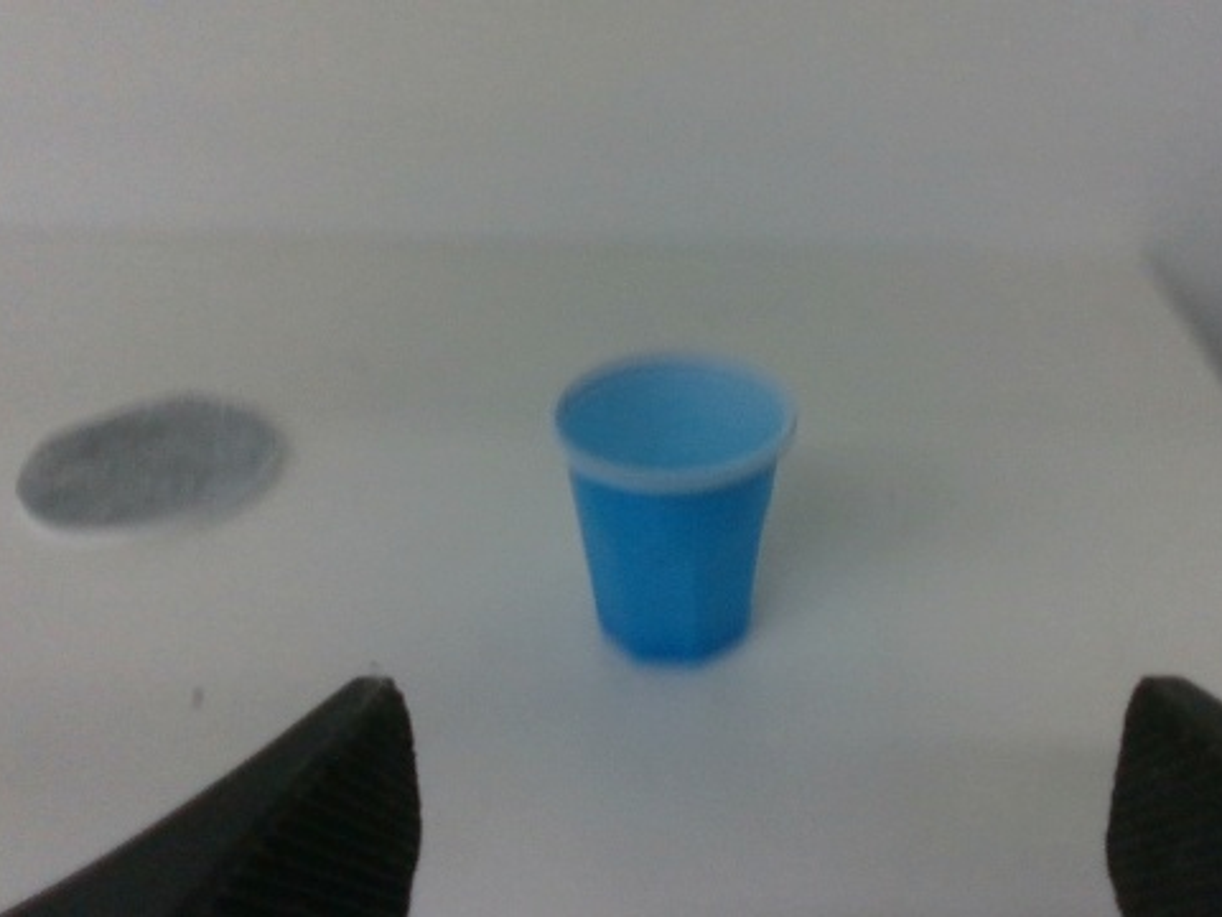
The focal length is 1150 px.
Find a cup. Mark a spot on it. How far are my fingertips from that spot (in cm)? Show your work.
Where the fingertips would meet: pixel (759, 775), depth ≈ 11.9 cm
Cup: pixel (673, 421), depth ≈ 35.0 cm
Ahead = object depth - fingertip depth = 35.0 - 11.9 = 23.1 cm
Right of the fingertips ≈ -1.2 cm
Down from the fingertips ≈ -4.5 cm
Distance = sqrt(ahead^2 + right^2 + down^2) = sqrt(23.1^2 + (-1.2)^2 + (-4.5)^2) = 23.6 cm
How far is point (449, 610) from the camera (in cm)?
38.3
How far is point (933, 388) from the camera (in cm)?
52.8
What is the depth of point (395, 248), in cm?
65.6
